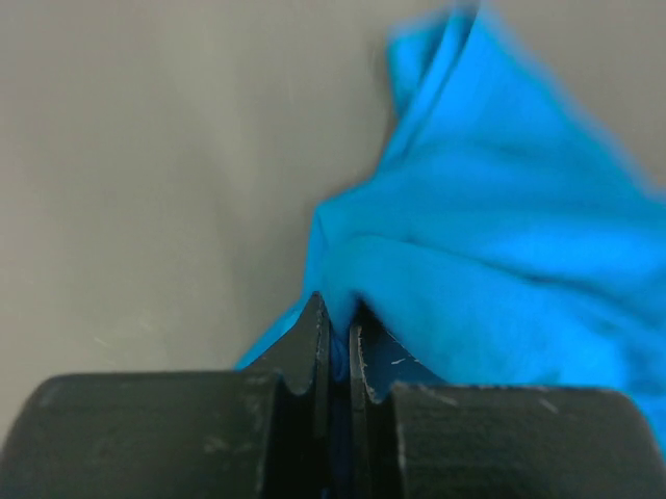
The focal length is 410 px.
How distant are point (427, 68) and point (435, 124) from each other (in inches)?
1.01

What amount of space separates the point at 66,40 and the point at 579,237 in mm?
230

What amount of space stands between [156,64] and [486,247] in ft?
0.523

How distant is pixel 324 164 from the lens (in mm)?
183

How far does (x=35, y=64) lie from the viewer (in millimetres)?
172

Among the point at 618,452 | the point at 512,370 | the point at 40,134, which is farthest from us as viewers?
the point at 40,134

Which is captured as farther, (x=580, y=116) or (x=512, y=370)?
(x=580, y=116)

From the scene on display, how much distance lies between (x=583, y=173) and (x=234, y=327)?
6.68 inches

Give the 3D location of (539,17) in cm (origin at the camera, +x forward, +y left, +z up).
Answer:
(18.4, -9.2, 10.7)

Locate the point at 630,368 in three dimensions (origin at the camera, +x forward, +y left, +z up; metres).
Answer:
(0.173, -0.126, -0.051)

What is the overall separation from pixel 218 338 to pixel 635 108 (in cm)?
22.4

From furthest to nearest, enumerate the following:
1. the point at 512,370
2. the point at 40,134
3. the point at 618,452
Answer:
the point at 40,134, the point at 512,370, the point at 618,452

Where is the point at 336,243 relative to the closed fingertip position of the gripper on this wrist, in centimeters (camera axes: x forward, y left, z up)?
(2.0, 0.2, 2.2)

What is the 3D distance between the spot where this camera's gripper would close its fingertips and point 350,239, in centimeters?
2.8

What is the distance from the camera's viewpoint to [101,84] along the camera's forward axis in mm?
174

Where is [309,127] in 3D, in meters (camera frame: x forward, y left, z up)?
(0.181, 0.013, 0.055)

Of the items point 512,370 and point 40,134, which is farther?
point 40,134

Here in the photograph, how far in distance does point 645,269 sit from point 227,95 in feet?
0.638

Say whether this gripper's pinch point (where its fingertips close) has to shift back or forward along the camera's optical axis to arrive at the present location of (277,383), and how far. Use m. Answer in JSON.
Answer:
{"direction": "back", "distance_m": 0.113}

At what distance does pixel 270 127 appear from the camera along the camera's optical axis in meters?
0.180

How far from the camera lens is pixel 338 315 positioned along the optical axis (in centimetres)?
11.6

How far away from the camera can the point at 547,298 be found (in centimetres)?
16.0

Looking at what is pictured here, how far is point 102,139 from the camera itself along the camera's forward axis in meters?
0.176

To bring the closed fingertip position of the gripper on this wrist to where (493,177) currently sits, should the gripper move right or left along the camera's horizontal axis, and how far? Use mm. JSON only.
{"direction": "right", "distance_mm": 64}

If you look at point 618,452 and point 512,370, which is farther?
point 512,370

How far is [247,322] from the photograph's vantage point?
0.611 feet

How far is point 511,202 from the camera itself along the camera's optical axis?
0.169 meters
